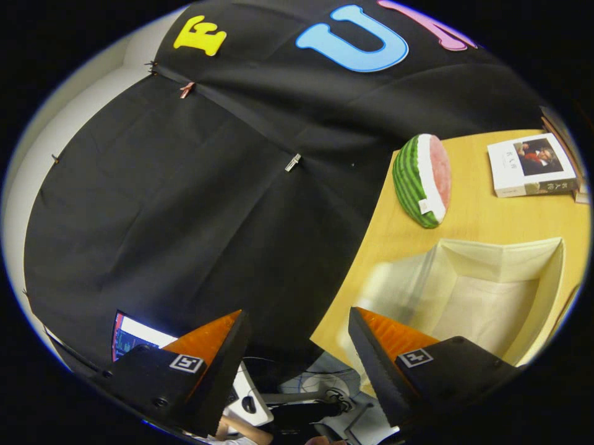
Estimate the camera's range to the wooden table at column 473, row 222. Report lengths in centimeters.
32.7
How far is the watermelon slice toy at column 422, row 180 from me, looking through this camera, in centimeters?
38.7
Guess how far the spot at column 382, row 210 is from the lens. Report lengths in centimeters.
60.6
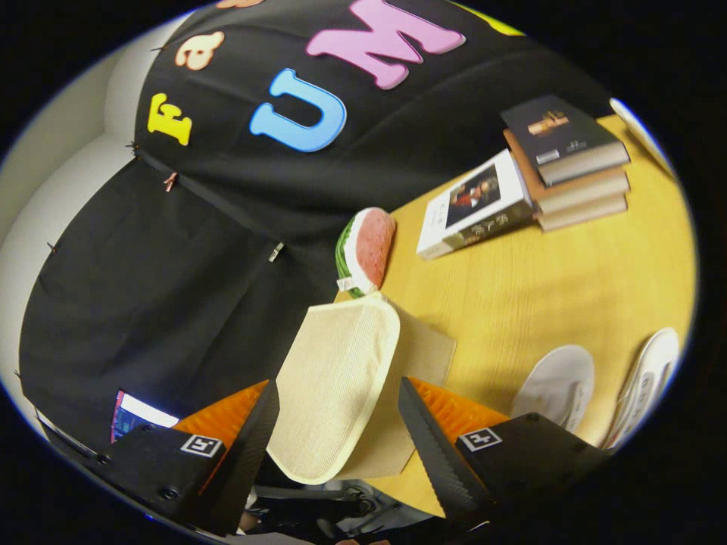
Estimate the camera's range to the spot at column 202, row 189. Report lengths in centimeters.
95.3
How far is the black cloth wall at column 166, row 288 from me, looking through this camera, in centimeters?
83.5
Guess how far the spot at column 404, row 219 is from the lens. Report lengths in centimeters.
76.8
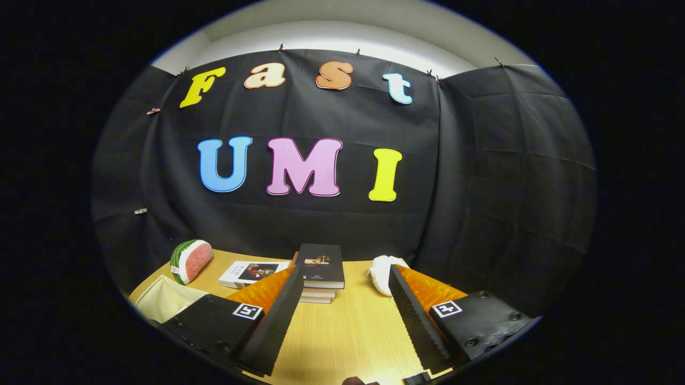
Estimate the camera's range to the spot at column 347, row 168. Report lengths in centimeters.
84.6
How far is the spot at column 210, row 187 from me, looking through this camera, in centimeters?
70.0
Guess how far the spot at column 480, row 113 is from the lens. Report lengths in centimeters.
68.7
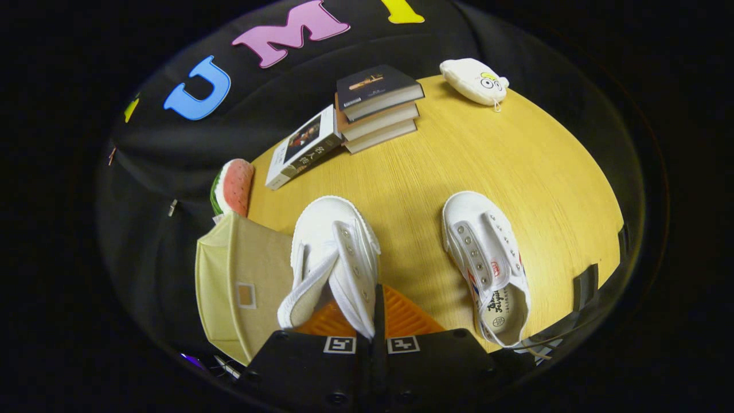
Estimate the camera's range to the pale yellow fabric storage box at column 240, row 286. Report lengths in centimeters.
16.9
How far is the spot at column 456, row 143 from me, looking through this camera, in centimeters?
31.1
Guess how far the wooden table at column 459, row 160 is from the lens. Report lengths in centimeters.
29.5
